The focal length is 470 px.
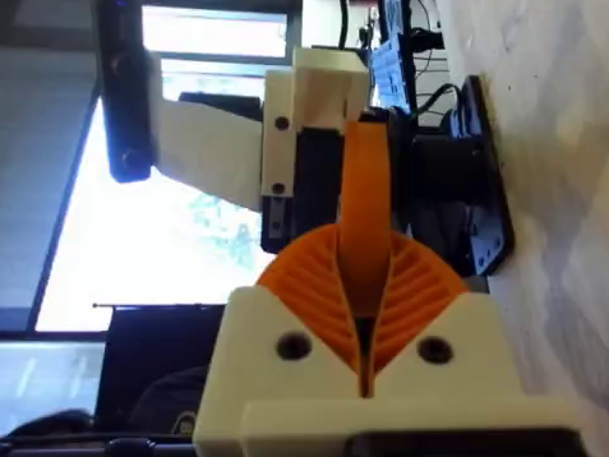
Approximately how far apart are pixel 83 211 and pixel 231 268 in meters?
0.476

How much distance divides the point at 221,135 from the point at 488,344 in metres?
0.239

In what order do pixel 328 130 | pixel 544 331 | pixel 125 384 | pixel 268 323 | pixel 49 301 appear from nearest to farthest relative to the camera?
pixel 268 323 < pixel 328 130 < pixel 544 331 < pixel 125 384 < pixel 49 301

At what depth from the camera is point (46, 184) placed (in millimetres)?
1490

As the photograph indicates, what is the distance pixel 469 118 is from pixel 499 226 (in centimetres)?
11.8

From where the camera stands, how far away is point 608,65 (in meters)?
0.248

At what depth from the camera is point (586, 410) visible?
0.268 m

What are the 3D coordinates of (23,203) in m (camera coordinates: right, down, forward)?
(-0.827, -0.075, 1.470)

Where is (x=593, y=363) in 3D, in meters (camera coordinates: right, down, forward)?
(0.171, 0.080, 0.263)

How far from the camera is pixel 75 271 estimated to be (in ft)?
4.690

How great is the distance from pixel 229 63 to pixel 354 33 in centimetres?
57.8

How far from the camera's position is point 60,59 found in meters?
1.629

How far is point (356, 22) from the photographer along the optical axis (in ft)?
3.839

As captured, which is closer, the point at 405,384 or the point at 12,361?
the point at 405,384

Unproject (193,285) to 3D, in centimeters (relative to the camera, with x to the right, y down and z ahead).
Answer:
(-32.8, 17.0, 143.8)

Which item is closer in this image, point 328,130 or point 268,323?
point 268,323

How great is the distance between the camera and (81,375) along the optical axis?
1334 mm

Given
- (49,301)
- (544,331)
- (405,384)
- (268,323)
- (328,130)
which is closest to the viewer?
(405,384)

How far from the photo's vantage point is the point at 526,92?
0.340 m

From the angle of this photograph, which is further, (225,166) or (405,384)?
(225,166)

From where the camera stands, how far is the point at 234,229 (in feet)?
5.002

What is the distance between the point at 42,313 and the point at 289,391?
1478 mm

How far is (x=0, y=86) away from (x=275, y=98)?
1659 mm
